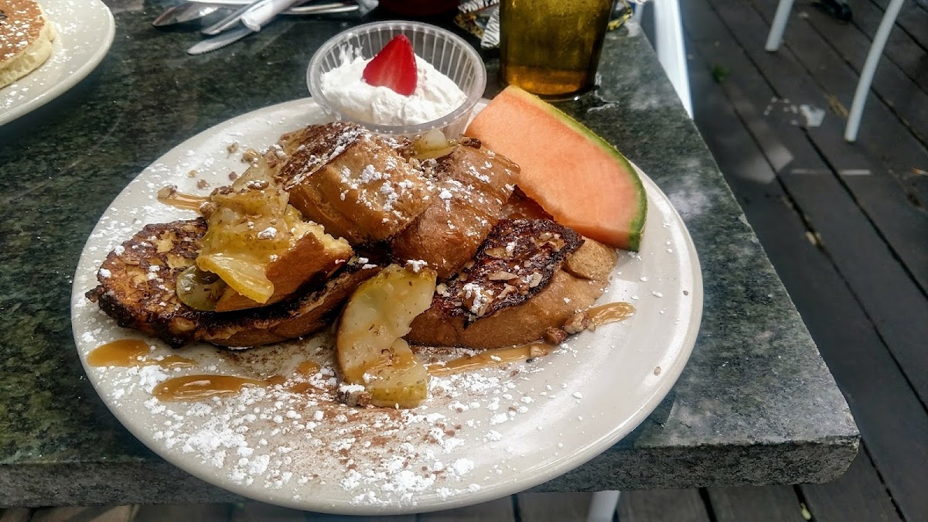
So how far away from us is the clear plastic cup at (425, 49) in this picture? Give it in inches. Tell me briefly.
20.7 inches from the camera.
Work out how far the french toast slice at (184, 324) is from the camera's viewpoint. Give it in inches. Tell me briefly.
That's 13.2 inches.
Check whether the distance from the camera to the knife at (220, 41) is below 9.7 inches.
No.
